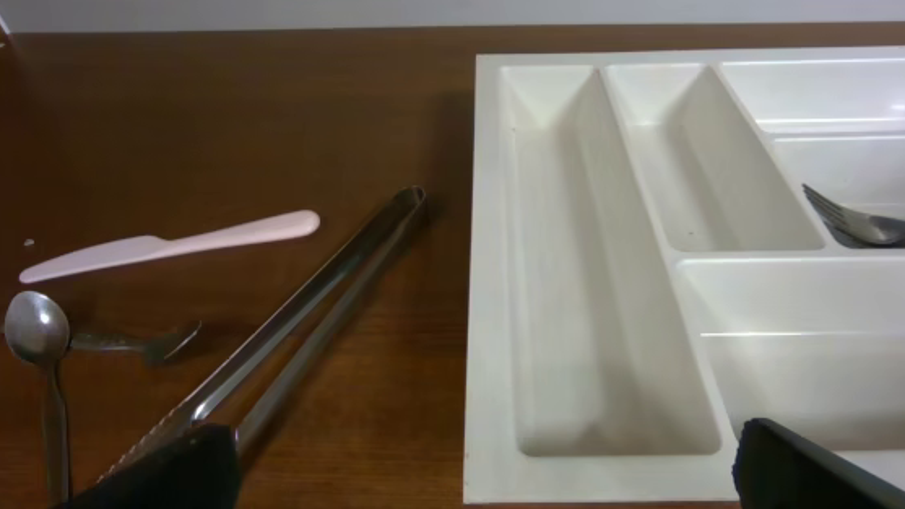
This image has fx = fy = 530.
To guide a person at the camera from the fork located at (881, 230) to the metal spoon located at (36, 319), do I say go left or right?
left
If this photo were flipped top to bottom, which half would the fork located at (881, 230) appear in, left or right?
right
Coming at the metal spoon located at (36, 319) from the side nearest the gripper: is that from the right or left in the image?
right
